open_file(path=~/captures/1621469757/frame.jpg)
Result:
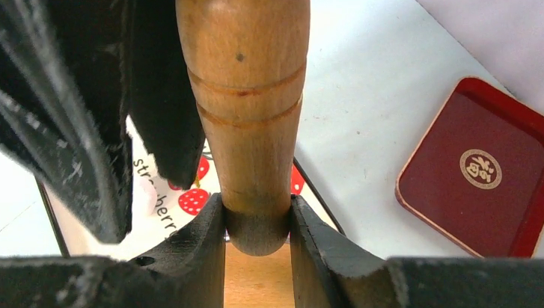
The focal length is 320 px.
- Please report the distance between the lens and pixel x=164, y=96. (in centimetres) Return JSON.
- {"value_cm": 10.3}
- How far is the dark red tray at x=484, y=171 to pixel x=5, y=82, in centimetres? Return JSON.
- {"value_cm": 48.9}
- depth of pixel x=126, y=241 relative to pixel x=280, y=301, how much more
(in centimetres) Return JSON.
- {"value_cm": 16.5}
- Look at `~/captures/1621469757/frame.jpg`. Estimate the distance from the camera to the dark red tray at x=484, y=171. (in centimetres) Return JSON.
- {"value_cm": 42.3}
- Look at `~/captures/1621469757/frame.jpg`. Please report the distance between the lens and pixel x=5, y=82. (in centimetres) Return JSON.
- {"value_cm": 6.6}
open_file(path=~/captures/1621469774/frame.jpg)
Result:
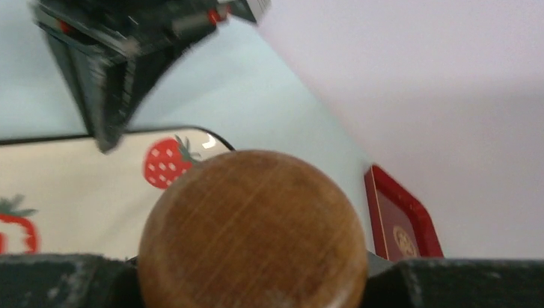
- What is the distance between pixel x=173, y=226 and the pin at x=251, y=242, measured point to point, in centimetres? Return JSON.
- {"value_cm": 1.6}
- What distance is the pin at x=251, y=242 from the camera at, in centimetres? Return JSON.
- {"value_cm": 6.0}
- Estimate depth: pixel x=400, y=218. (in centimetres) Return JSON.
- {"value_cm": 54.8}
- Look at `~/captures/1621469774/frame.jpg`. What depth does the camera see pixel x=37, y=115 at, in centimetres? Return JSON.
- {"value_cm": 22.3}
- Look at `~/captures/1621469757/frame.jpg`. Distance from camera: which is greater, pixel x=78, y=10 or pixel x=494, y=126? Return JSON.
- {"value": "pixel x=494, y=126"}
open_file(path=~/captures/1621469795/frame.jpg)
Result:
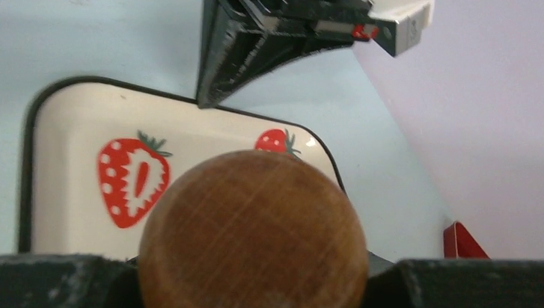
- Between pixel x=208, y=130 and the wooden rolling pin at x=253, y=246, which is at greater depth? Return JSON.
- {"value": "pixel x=208, y=130"}
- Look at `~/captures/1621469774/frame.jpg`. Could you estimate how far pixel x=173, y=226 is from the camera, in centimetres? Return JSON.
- {"value_cm": 6.3}
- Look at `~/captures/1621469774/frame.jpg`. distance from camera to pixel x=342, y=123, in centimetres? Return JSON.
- {"value_cm": 61.6}
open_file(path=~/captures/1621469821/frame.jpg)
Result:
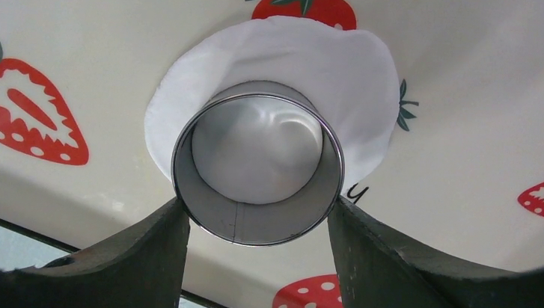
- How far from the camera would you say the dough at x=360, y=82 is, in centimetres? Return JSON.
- {"value_cm": 15.0}
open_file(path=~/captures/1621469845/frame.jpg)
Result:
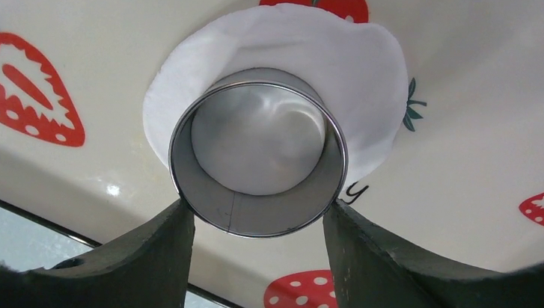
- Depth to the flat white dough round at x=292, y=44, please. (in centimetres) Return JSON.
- {"value_cm": 13.8}
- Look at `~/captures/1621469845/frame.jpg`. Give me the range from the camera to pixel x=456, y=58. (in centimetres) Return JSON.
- {"value_cm": 14.2}
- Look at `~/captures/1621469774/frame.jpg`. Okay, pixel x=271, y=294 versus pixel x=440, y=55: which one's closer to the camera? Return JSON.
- {"value": "pixel x=271, y=294"}
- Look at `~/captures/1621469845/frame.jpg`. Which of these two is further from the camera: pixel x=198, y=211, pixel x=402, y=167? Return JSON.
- {"value": "pixel x=402, y=167"}
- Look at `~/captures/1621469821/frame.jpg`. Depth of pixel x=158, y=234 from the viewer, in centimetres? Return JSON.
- {"value_cm": 10.2}
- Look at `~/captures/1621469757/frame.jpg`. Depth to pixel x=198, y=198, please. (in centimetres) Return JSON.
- {"value_cm": 36.6}
